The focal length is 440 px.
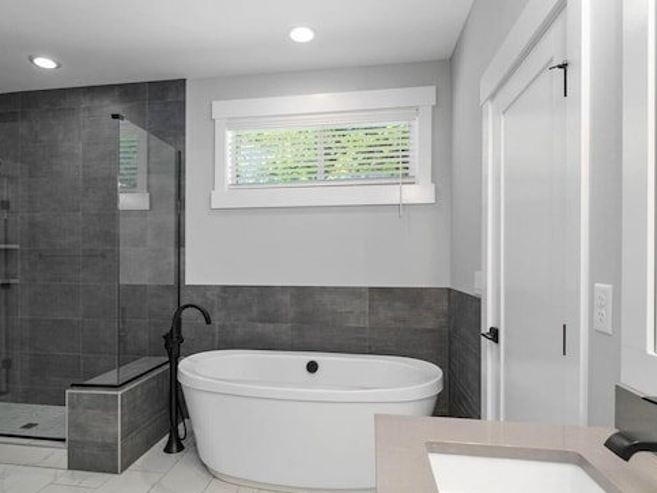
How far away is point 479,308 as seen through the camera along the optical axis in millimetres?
2193

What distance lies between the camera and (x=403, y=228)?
3.05 meters

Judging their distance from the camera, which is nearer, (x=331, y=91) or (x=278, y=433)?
(x=278, y=433)

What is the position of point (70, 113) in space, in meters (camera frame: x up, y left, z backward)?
(1.01, 1.97, -3.24)

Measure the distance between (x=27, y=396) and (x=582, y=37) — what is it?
3.58m

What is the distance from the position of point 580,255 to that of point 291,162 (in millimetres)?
2271

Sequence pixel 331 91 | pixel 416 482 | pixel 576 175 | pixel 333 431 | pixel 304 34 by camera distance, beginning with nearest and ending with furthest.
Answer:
1. pixel 416 482
2. pixel 576 175
3. pixel 333 431
4. pixel 304 34
5. pixel 331 91

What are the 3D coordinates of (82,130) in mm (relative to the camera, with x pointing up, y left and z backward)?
(818, 1738, -3011)

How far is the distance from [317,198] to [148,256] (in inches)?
47.8

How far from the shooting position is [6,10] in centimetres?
229

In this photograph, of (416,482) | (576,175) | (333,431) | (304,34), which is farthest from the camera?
(304,34)

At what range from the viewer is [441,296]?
3.01 metres

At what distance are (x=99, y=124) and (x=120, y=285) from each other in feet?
3.66

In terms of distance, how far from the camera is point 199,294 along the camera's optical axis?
10.4ft

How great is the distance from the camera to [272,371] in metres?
2.90

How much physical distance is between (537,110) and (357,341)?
1957 mm

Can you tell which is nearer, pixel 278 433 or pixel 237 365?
pixel 278 433

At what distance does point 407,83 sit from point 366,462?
2387 millimetres

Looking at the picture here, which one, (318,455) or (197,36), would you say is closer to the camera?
(318,455)

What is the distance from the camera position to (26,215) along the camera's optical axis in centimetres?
290

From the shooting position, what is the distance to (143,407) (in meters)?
2.63

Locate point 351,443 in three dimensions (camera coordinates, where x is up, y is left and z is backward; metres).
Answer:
(-0.96, -0.11, -2.12)

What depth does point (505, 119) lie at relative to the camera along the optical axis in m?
1.86
